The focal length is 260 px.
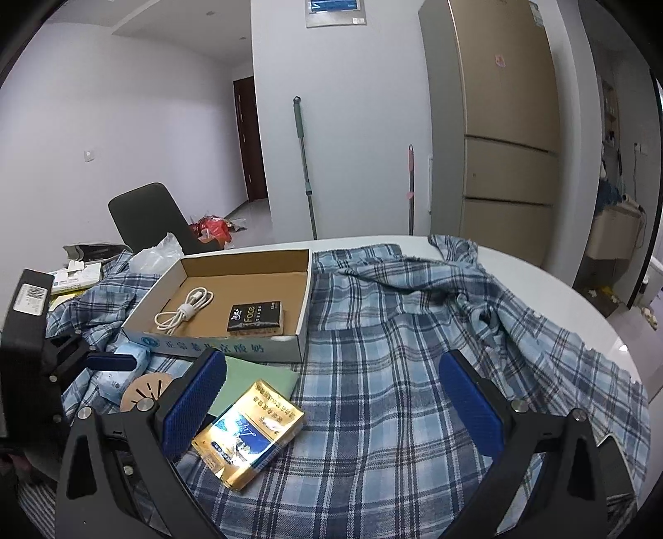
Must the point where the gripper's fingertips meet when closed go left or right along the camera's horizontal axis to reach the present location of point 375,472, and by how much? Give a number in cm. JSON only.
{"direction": "right", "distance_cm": 3.1}

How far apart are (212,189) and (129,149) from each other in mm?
1517

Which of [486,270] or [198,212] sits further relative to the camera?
[198,212]

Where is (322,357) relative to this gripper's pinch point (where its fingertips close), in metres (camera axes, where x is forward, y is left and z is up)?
(0.129, 0.010, -0.048)

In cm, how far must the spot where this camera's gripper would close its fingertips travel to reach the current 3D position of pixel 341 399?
11.0

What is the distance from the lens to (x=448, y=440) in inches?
6.23

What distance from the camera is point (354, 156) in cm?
127.1

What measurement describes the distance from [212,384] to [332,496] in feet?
0.42

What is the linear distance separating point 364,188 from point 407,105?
54.9cm

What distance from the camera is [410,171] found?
100.5 cm

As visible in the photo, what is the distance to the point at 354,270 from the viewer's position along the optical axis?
0.39 m

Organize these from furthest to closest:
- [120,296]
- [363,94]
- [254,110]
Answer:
[254,110]
[363,94]
[120,296]

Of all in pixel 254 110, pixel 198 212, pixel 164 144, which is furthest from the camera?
pixel 254 110

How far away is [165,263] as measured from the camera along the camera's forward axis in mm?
432

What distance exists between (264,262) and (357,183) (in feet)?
3.61

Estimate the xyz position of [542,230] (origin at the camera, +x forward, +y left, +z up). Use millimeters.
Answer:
(879, -1005, 218)

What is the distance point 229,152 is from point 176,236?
297.8 cm

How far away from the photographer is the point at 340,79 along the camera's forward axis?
41.41 inches

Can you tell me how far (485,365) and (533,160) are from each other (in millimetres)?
1050

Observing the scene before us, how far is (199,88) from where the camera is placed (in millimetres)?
2230

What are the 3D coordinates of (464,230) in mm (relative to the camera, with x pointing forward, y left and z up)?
(943, -559, 192)

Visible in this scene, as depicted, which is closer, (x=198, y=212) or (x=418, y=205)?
(x=418, y=205)

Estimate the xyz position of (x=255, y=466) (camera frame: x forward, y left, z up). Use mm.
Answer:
(139, 53, -135)

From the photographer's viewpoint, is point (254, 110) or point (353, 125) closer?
point (353, 125)

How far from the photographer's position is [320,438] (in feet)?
0.58

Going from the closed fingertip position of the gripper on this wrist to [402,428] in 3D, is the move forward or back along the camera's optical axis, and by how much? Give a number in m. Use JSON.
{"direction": "forward", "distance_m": 0.041}

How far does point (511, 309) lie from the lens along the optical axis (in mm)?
216
